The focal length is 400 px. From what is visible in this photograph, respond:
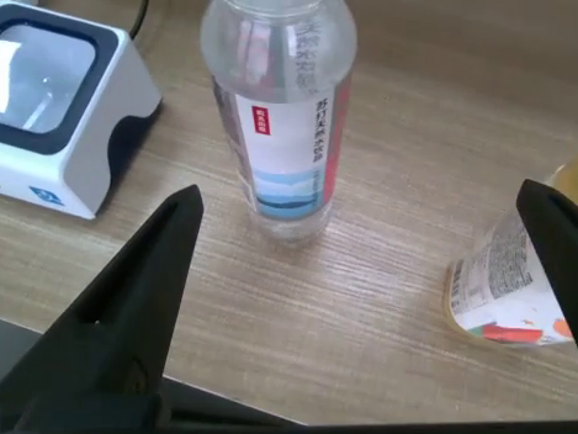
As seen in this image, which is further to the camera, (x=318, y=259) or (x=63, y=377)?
(x=318, y=259)

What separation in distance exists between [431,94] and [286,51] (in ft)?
0.77

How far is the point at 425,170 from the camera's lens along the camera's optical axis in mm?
299

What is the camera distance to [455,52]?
33.8cm

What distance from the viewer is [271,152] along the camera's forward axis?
16.7 centimetres

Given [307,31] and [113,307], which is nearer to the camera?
[113,307]

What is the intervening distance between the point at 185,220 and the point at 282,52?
0.205 ft

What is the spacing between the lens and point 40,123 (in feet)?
0.81

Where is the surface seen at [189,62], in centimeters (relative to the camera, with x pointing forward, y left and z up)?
(33.3, 8.0, 12.6)

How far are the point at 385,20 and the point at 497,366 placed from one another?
297mm

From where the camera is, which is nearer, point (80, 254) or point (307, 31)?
point (307, 31)

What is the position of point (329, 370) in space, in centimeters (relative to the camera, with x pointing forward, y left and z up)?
(24.9, -2.6, -9.6)

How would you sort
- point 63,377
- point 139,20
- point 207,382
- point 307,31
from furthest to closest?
point 139,20 → point 207,382 → point 307,31 → point 63,377

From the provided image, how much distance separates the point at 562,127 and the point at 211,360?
324 mm

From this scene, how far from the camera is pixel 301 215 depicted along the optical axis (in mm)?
231

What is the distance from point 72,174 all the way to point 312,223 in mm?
144

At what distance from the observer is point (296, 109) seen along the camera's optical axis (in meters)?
0.14

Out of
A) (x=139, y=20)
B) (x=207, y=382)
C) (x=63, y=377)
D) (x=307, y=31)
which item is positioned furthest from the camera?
(x=139, y=20)

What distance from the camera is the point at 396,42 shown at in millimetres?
343

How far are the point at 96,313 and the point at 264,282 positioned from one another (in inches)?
7.56

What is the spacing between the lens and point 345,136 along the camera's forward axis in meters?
0.31

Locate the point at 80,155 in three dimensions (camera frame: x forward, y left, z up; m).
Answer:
(0.248, 0.122, 0.036)

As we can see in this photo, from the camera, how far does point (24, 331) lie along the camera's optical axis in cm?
26.2
